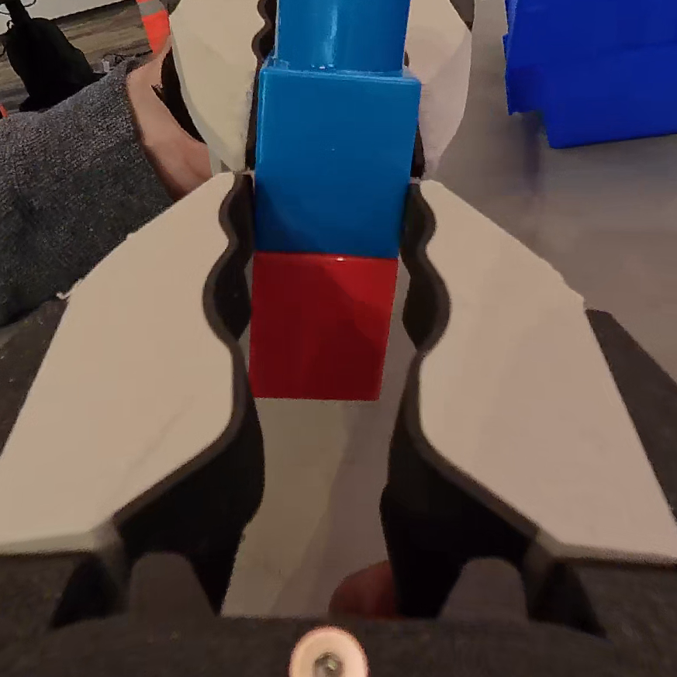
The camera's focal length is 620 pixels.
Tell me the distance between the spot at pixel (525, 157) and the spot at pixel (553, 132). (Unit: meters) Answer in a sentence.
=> Between the spot at pixel (525, 157) and the spot at pixel (553, 132), the distance is 0.020 meters.
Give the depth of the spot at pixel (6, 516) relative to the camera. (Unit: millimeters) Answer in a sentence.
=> The spot at pixel (6, 516) is at a depth of 67 millimeters.
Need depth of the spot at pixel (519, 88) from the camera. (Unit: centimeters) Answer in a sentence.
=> Seen from the camera, the spot at pixel (519, 88) lies at a depth of 30.0 centimeters.
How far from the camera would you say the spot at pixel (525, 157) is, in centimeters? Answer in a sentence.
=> The spot at pixel (525, 157) has a depth from the camera of 33.0 centimeters.
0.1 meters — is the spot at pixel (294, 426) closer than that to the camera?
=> nope
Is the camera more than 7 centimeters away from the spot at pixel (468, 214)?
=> yep
